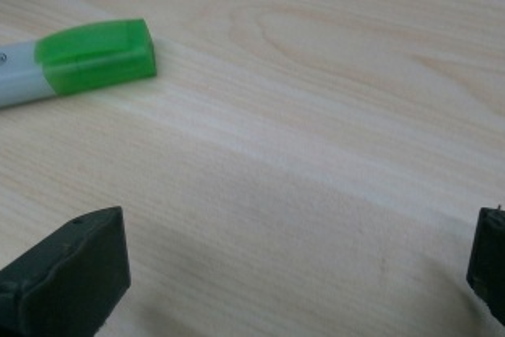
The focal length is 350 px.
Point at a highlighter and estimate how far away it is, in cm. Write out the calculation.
Pixel: (29, 67)
Edges: (30, 43), (41, 97)
Apparent size = sqrt((41 - 30)**2 + (97 - 43)**2) = 55 px
Actual size ~ 2.1 cm
Distance = focal length * actual size / apparent size = 350 * 2.1 / 55 = 13.4 cm
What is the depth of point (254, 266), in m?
0.106
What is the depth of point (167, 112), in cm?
13.5
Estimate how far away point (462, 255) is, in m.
0.104
